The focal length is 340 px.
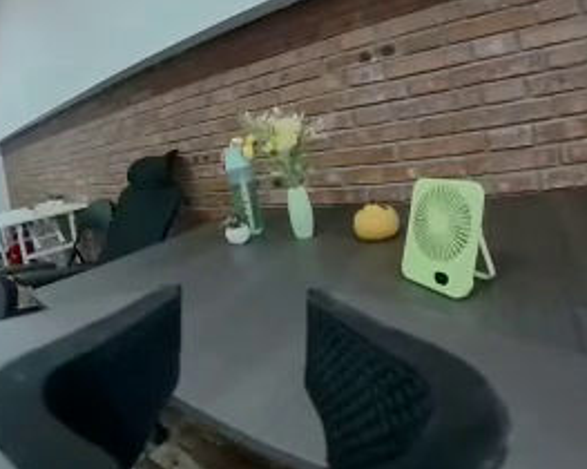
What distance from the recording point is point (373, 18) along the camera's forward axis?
84.6cm

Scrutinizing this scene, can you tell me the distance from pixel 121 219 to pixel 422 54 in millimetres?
1390

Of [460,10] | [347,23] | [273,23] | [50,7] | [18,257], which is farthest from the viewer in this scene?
[18,257]

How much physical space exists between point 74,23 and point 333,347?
85.40 inches

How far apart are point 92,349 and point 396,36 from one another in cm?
102.0

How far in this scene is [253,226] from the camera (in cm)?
95.2

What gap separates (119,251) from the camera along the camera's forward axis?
1.366 metres

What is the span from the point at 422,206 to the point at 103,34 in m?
1.647

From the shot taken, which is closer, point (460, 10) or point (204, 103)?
point (460, 10)

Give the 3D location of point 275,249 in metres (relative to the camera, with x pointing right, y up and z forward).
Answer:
(-0.042, -0.036, 0.829)

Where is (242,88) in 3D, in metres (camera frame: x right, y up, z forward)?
(-0.186, 0.535, 1.157)

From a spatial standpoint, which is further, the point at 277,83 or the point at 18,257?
the point at 18,257

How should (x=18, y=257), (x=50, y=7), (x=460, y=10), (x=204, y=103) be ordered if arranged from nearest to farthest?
(x=460, y=10) < (x=204, y=103) < (x=50, y=7) < (x=18, y=257)

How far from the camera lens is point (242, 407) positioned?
0.367 m

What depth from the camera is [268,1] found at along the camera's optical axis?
2.793ft

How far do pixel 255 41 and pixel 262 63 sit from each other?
3.52 inches

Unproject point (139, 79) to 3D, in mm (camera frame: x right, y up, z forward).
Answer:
(-765, 740, 1436)

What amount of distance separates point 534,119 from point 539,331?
24.90 inches

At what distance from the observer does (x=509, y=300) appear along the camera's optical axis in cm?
45.2

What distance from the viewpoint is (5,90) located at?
232.9 centimetres

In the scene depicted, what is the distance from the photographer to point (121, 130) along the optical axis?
1640mm

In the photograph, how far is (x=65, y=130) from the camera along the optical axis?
2.024 metres

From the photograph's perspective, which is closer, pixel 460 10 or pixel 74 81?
pixel 460 10
